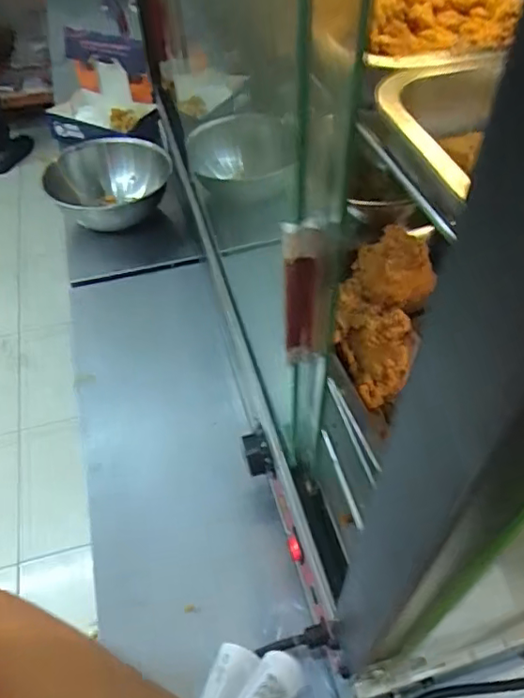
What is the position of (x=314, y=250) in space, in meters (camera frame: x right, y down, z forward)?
(0.025, -0.047, 0.263)

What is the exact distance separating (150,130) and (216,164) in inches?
4.51

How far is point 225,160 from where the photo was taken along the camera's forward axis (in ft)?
2.832

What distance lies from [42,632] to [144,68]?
101.1 cm

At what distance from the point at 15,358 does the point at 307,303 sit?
1.789 meters

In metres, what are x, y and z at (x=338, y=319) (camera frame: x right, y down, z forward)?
(0.058, -0.022, 0.411)

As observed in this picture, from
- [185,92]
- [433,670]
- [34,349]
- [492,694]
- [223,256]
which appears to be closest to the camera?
[433,670]

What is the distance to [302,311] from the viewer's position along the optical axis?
0.298 metres

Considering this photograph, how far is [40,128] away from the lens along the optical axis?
243.7 centimetres

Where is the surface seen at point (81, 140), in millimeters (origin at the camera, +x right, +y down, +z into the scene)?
(-322, -372, 973)

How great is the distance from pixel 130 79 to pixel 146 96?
56 millimetres

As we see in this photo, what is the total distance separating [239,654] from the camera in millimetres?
402

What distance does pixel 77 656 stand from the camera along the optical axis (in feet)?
1.010

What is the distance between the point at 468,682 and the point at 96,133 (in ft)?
3.035

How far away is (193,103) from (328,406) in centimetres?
81.2

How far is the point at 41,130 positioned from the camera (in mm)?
2463

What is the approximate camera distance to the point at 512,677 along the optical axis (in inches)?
18.36

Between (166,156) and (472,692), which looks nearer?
(472,692)

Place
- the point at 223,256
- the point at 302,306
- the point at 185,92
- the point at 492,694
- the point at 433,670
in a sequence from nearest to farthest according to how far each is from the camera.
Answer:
1. the point at 302,306
2. the point at 433,670
3. the point at 492,694
4. the point at 223,256
5. the point at 185,92

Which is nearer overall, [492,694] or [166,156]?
[492,694]

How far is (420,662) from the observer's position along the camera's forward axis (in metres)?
0.366

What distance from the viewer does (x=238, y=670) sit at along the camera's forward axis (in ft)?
1.298

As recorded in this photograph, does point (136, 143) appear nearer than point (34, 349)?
Yes
